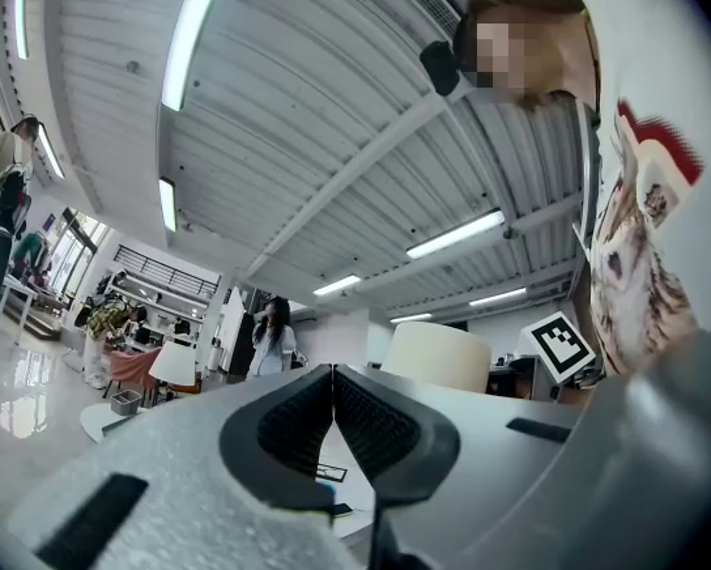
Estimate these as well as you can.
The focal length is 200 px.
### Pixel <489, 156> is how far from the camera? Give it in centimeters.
Pixel <489, 156> lies at roughly 159.8 centimeters from the camera.

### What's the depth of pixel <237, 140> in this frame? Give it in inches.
Pixel <237, 140> has a depth from the camera of 59.4 inches.

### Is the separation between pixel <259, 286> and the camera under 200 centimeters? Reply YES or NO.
NO.

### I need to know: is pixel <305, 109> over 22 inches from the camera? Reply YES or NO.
YES.

